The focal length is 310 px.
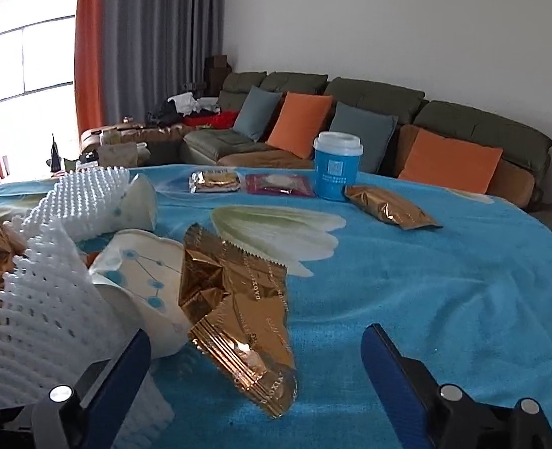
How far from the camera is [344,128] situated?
160.6 centimetres

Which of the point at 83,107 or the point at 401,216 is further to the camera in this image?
the point at 83,107

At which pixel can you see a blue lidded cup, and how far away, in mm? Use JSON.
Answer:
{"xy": [336, 169], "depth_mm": 361}

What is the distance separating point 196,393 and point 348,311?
0.11 metres

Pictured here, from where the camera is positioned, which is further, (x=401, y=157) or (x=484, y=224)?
(x=401, y=157)

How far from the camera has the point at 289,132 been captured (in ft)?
6.34

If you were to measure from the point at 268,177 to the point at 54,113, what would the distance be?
3.95 metres

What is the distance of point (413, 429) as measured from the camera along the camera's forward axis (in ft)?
0.20

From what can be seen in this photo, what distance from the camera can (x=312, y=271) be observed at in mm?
240

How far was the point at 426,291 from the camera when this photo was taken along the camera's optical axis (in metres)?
0.23

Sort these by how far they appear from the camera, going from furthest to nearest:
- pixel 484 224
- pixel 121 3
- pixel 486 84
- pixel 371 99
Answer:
pixel 121 3
pixel 371 99
pixel 486 84
pixel 484 224

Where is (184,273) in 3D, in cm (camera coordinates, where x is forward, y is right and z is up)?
(14.8, -4.5, -2.4)

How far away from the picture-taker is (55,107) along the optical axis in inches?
114.95

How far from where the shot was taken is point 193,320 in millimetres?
146

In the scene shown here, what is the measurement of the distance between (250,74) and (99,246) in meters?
2.92

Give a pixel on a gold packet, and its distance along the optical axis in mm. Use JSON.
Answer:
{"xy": [391, 206], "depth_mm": 332}

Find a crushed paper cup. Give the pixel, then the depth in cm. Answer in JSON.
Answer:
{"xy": [146, 274], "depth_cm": 16.3}

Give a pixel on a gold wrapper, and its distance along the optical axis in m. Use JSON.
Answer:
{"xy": [237, 305], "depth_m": 0.141}

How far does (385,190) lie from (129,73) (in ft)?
12.43

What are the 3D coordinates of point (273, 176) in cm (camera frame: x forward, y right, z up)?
(42.0, -0.3, 6.6)

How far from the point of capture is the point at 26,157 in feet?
9.56

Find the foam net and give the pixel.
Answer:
(51, 305)
